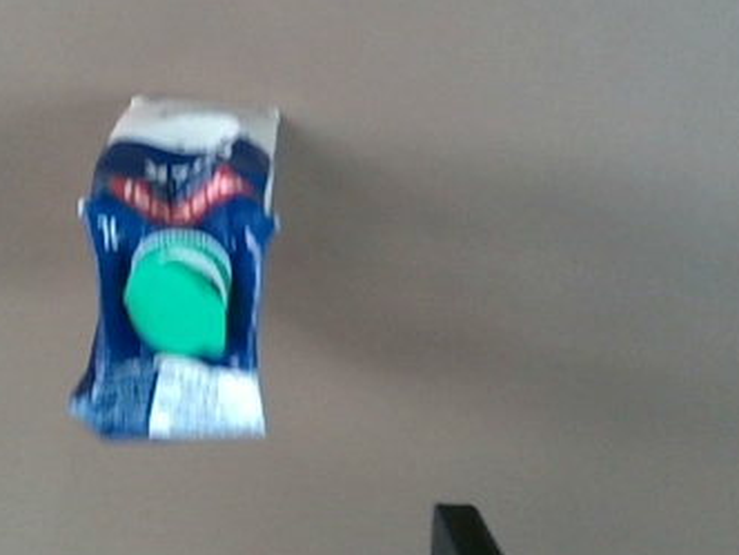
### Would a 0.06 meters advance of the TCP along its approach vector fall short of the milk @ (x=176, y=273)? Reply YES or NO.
YES

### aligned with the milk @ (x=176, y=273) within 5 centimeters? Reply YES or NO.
YES

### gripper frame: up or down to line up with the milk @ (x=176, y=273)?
up

